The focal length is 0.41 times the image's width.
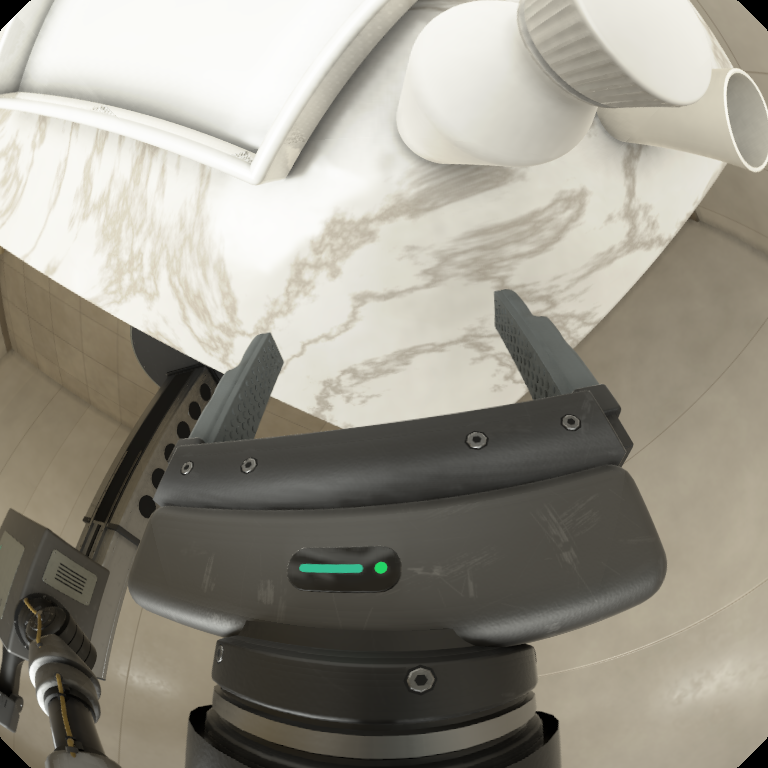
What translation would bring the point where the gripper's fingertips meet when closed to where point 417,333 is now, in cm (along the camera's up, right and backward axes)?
(1.7, 3.1, -12.7)

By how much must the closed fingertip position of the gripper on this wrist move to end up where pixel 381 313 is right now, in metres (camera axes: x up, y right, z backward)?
(0.032, -0.001, -0.114)

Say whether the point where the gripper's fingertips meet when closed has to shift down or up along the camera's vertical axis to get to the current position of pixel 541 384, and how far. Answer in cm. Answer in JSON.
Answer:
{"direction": "down", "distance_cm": 2.8}

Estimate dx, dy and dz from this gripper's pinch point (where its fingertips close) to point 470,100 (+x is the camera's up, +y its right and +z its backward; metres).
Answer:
(0.048, 0.024, 0.093)

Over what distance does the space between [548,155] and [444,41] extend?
0.048 meters

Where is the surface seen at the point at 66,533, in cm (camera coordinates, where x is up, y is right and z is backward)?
(-83.0, -176.2, -95.3)

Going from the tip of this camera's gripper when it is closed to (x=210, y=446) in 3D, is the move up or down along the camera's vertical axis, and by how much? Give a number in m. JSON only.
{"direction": "down", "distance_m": 0.044}

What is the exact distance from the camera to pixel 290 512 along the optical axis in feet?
0.183

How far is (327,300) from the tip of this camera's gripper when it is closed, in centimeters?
12.3

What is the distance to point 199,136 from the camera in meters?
0.136

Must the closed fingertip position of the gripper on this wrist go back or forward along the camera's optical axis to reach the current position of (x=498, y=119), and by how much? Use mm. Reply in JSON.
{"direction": "back", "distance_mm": 91}

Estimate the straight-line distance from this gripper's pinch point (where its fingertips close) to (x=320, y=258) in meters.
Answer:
0.119

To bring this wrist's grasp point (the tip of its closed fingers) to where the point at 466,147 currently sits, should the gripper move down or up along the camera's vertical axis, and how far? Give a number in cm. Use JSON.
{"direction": "up", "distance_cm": 4.8}

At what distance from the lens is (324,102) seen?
138 mm

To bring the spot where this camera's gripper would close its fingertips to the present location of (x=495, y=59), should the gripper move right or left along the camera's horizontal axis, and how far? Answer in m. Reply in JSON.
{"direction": "right", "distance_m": 0.027}

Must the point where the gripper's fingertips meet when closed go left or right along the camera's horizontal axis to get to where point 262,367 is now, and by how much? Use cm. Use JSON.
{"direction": "left", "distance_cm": 5.5}

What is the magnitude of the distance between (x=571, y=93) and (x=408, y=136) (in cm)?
13.3

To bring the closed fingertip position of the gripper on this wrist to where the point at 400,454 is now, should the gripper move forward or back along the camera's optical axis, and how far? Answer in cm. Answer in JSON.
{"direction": "back", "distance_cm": 8.9}

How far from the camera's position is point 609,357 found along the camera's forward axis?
103.6 centimetres
